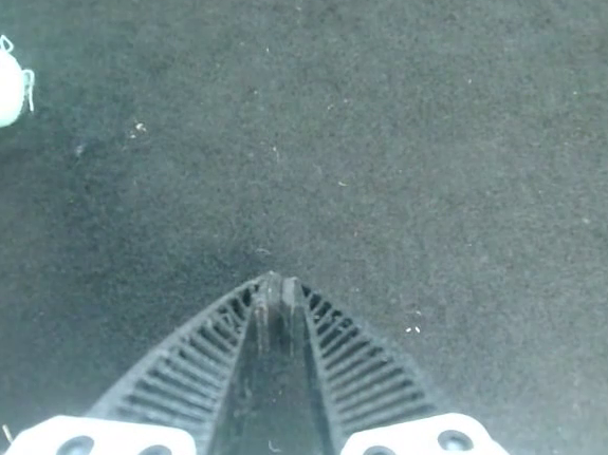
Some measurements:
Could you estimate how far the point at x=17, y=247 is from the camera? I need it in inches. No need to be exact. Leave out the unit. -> 7
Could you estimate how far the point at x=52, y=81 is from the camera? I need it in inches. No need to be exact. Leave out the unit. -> 7
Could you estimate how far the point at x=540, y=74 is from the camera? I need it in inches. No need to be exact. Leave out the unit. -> 6
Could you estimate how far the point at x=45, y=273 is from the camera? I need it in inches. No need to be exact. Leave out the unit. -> 7
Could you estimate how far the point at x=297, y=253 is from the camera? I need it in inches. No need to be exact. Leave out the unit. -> 6
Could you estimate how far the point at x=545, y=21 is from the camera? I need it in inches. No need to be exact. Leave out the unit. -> 6
